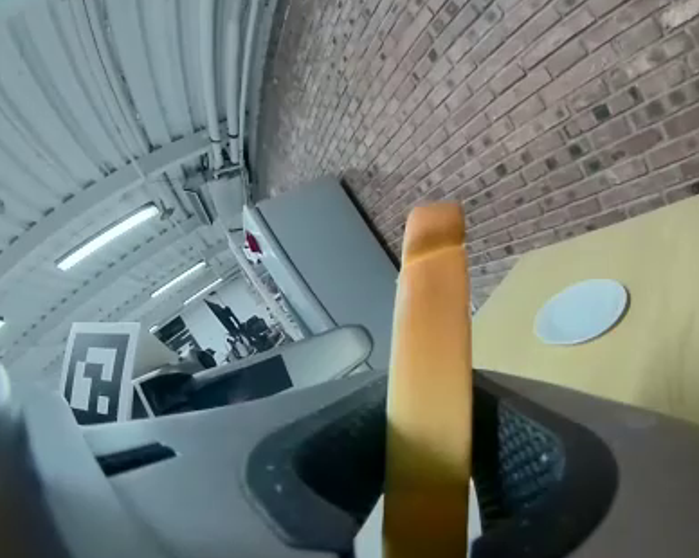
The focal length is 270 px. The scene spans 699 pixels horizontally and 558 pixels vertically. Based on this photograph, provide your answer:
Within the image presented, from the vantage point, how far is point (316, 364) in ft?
0.58

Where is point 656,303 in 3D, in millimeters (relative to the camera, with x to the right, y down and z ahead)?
(388, 48, 211)

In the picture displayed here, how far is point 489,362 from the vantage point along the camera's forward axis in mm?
416

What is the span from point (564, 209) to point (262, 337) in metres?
5.46

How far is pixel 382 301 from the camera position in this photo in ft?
5.36

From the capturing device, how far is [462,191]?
996mm

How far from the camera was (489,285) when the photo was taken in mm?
1188

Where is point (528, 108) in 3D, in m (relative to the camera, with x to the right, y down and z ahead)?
(0.502, -0.504, 0.583)

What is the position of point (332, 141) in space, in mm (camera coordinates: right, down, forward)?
(-136, -828, 1567)

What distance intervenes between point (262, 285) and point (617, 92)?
3.44 m

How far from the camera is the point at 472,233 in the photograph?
1.08 metres

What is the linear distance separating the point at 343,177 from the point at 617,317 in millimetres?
1670

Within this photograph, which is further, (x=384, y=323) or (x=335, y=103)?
(x=384, y=323)

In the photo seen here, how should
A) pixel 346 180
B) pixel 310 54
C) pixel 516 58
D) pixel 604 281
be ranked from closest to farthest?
pixel 604 281 < pixel 516 58 < pixel 310 54 < pixel 346 180

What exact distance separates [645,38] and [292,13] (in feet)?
5.58

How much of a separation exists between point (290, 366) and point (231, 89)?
7.743ft

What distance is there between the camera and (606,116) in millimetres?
414

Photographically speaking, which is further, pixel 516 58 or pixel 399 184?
pixel 399 184

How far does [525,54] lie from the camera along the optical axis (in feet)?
1.61

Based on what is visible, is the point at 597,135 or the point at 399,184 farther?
the point at 399,184

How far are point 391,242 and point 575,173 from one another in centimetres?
117.6

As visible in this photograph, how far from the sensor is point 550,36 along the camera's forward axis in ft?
1.33

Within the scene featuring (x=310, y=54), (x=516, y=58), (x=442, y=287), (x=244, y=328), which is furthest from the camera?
(x=244, y=328)
